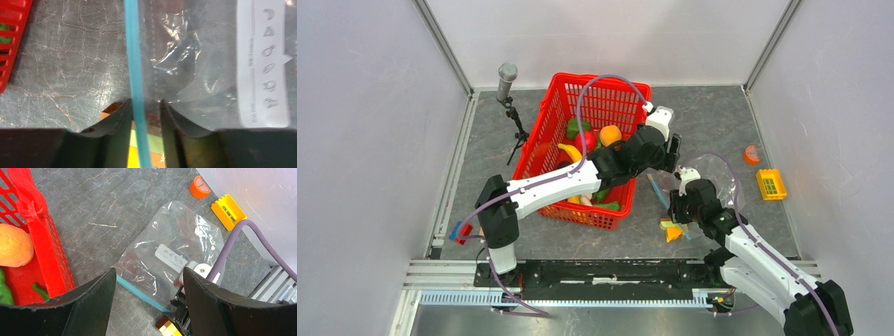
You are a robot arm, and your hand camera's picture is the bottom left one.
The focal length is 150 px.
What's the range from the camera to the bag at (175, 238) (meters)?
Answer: 0.427 meters
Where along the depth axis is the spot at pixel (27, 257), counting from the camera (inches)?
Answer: 11.5 inches
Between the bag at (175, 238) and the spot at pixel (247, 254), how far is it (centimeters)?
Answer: 24.9 centimeters
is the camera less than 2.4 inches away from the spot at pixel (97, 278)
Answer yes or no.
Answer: no
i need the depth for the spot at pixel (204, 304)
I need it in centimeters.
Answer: 9.1 centimeters
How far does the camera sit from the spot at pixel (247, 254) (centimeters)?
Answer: 48.0 centimeters
